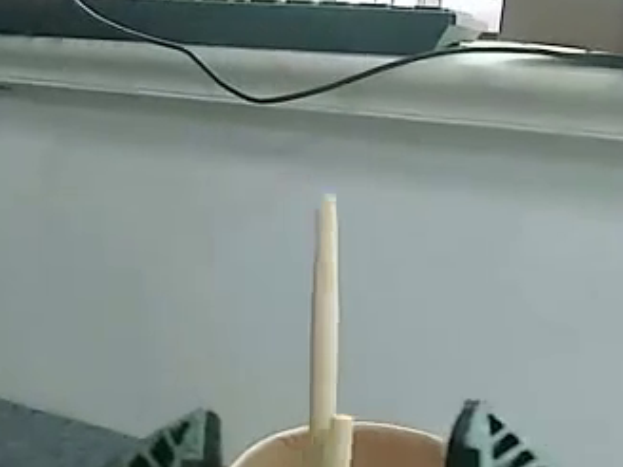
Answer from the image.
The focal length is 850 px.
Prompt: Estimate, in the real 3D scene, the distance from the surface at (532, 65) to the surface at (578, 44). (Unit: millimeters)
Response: They're about 23 mm apart.

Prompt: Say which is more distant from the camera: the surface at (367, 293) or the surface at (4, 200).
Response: That would be the surface at (4, 200).

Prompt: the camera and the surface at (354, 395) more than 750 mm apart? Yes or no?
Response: No.

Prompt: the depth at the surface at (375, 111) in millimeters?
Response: 472 mm, roughly.

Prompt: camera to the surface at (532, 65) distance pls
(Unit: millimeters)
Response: 429 mm.

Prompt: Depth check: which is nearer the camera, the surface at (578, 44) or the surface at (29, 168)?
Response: It looks like the surface at (578, 44) is nearer.

